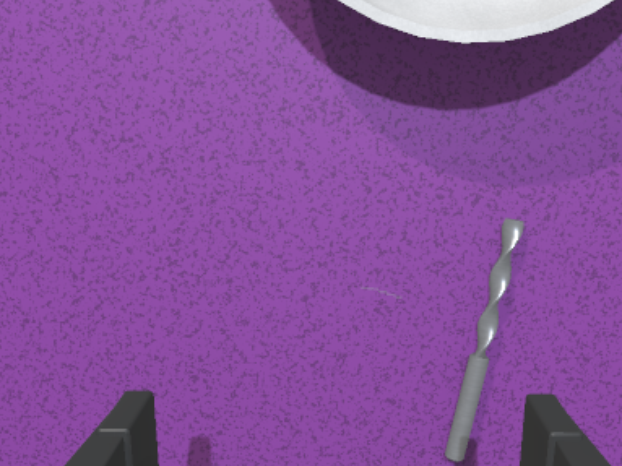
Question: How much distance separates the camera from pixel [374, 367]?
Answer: 9.3 in

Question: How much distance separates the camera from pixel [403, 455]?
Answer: 9.5 in

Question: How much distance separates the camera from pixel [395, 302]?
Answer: 9.2 in

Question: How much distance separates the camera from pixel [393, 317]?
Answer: 9.2 in

